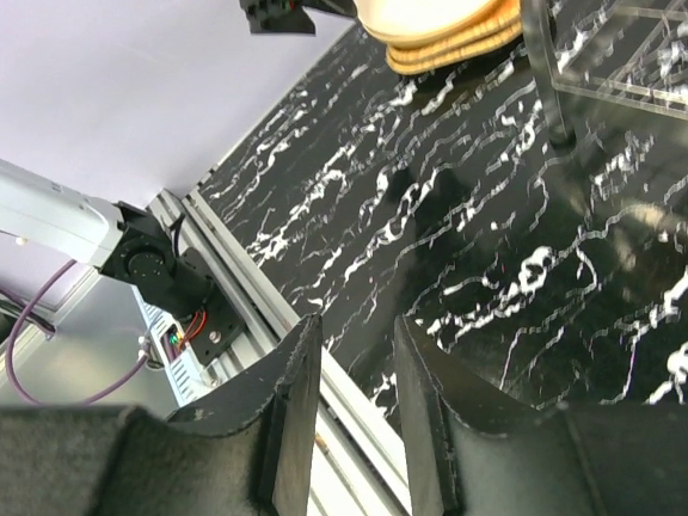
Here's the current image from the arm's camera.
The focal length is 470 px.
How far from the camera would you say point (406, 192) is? 52 centimetres.
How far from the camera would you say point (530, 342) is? 36 centimetres.
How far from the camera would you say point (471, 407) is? 7 centimetres.
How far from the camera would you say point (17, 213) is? 43 centimetres.
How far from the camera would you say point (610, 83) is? 44 centimetres.
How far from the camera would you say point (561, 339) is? 35 centimetres.
